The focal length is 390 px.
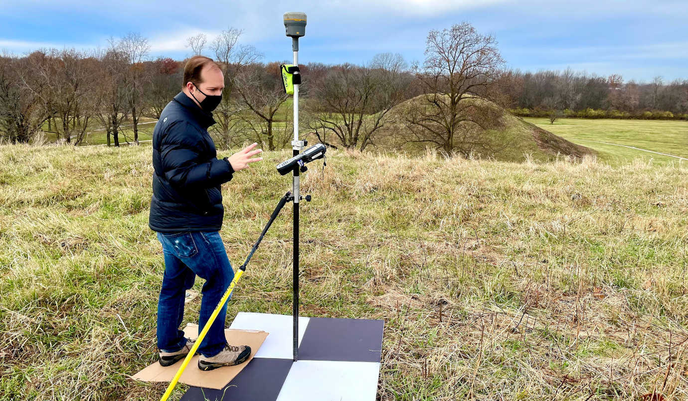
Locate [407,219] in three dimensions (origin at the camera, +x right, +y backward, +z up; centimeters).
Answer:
(100, -627, -31)

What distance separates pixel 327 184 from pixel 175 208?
526 centimetres

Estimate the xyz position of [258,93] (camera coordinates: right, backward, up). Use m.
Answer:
(-7.45, -34.38, 9.34)

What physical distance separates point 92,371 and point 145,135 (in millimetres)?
51729

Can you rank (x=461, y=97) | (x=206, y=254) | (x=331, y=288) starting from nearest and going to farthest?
(x=206, y=254) → (x=331, y=288) → (x=461, y=97)

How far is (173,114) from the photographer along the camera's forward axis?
2.39 metres

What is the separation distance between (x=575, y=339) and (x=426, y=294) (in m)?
1.34

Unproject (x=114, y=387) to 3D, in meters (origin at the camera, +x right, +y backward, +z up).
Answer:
(-1.65, -2.84, -1.35)

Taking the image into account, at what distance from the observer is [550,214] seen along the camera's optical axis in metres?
6.30

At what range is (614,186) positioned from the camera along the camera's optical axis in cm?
810

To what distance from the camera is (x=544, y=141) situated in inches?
1476

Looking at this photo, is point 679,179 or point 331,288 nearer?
point 331,288

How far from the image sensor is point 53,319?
3389mm

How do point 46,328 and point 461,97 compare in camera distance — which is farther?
point 461,97

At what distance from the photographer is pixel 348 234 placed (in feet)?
18.9

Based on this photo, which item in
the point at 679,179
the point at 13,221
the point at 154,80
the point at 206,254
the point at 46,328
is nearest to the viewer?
the point at 206,254

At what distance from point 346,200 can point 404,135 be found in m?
31.1

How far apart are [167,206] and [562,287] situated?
3881mm

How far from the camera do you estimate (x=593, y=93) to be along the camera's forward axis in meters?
71.0

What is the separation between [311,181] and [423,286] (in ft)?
13.3

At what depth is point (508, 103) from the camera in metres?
28.1

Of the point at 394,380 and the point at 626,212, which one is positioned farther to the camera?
the point at 626,212

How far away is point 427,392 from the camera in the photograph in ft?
9.11
